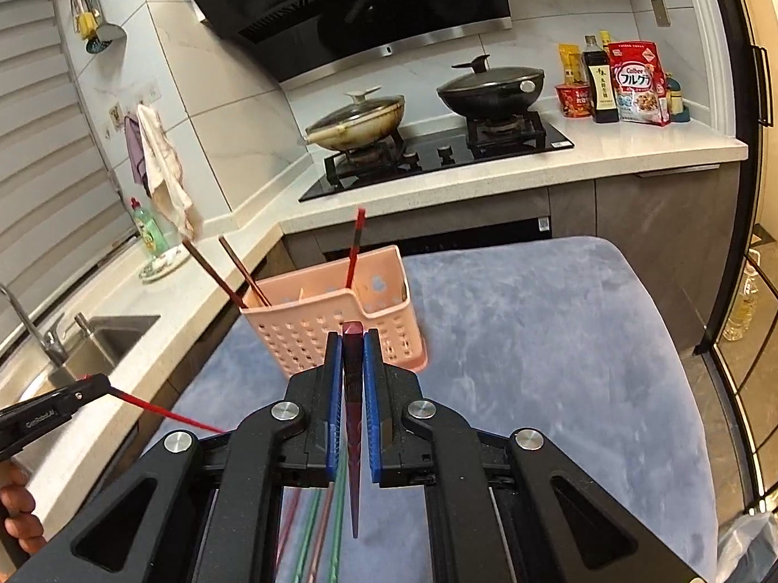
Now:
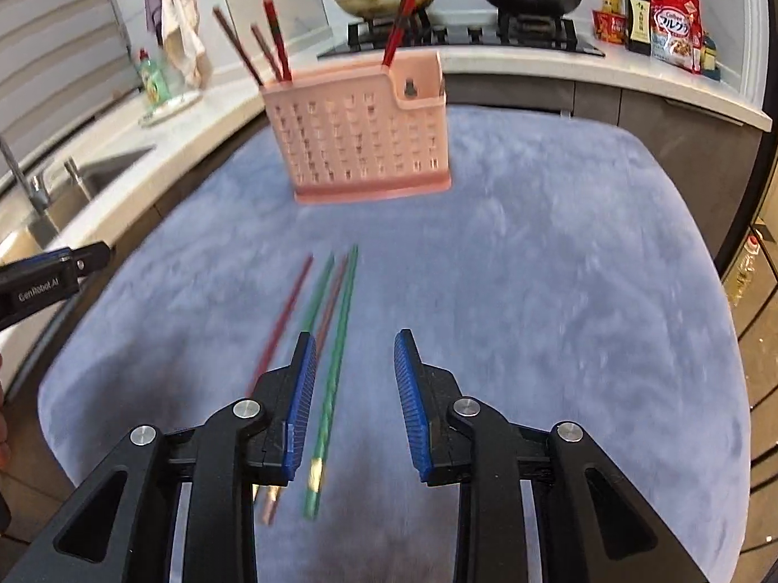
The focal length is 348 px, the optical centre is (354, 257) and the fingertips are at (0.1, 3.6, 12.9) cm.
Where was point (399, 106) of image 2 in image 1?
[367, 316]
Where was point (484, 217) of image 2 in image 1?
[458, 396]
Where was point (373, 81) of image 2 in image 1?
[339, 301]
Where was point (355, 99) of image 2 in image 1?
[326, 316]
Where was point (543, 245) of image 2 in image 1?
[511, 418]
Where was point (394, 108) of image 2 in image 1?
[362, 319]
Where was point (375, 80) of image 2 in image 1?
[341, 299]
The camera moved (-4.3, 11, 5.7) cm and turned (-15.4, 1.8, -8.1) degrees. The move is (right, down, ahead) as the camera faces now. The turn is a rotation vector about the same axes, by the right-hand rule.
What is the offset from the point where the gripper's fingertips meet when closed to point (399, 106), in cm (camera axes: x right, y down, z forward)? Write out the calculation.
In image 1: (367, 316)
Lens distortion: too large to triangulate
Depth by eye: about 30.7 cm
Right of the camera: about 4.3 cm
Down from the camera: about -14.4 cm
From the fingertips = (right, down, depth) - fingertips = (4.3, -14.4, 30.7) - (0.1, 3.6, 12.9) = (4.2, -18.0, 17.8) cm
Would closing now pinch that exact spot? no
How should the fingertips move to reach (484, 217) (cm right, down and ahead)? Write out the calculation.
In image 1: (458, 396)
Lens distortion: too large to triangulate
Depth by eye: about 33.0 cm
Right of the camera: about 13.1 cm
Down from the camera: about -4.0 cm
From the fingertips = (right, down, depth) - fingertips = (13.1, -4.0, 33.0) - (0.1, 3.6, 12.9) = (13.0, -7.6, 20.1) cm
Would closing now pinch that exact spot? no
